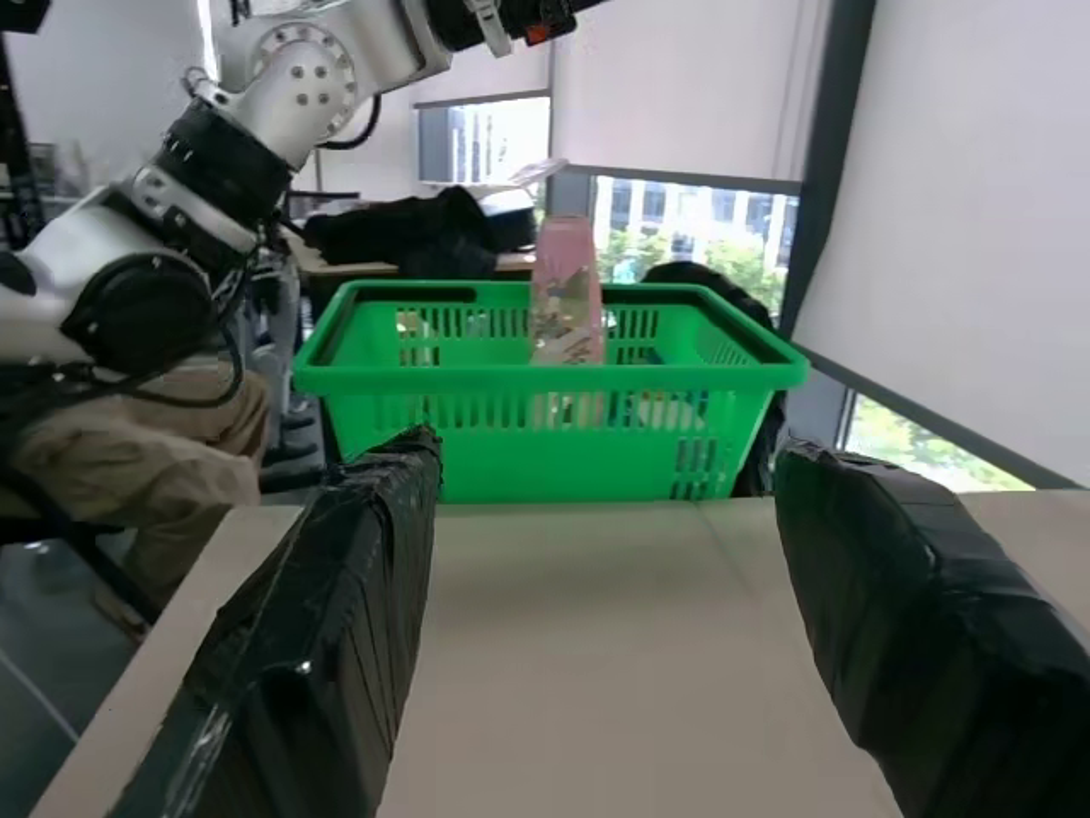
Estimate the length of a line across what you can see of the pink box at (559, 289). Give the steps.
True size ≈ 6.5 cm
Opposite edges: (532, 289), (600, 289)
Size in pixels = 600 − 532 = 68 px
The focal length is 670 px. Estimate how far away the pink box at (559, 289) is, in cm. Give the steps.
Distance = focal length × true size ÷ size in pixels = 670 × 6.5 ÷ 68 = 64.0 cm
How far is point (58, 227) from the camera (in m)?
0.311
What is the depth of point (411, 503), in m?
0.083
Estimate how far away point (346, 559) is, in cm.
6.4
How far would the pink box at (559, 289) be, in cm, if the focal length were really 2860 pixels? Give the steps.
Distance = focal length × true size ÷ size in pixels = 2860 × 6.5 ÷ 68 = 273.4 cm
